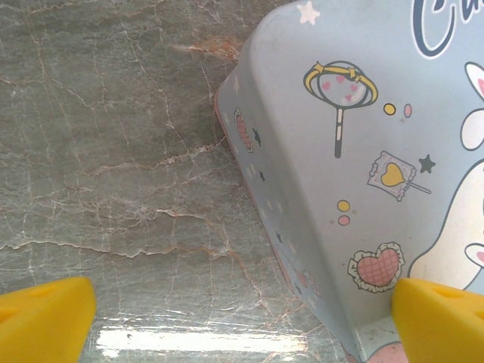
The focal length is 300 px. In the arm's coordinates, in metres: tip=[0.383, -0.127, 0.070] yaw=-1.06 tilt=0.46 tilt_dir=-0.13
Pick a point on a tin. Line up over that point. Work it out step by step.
Tin: pixel (340, 151)
Where the gripper would land: (209, 240)
Offset right in the picture ≈ 0.027 m
Offset up in the picture ≈ 0.044 m
Picture right, in the arm's axes = (cos(yaw), sin(yaw)) = (cos(-1.06), sin(-1.06)) = (0.489, -0.872)
Picture up, in the arm's axes = (-sin(yaw), cos(yaw)) = (0.872, 0.489)
Move = offset right · picture right + offset up · picture up = 0.027 · (0.489, -0.872) + 0.044 · (0.872, 0.489) = (0.052, -0.002) m
New position = tip + move = (0.383, -0.127) + (0.052, -0.002) = (0.435, -0.129) m
Distance to move = √(0.052² + (-0.002)²) = 0.052 m
Lined up to begin with (within 0.02 m)? 0.052 ≥ 0.02, so no
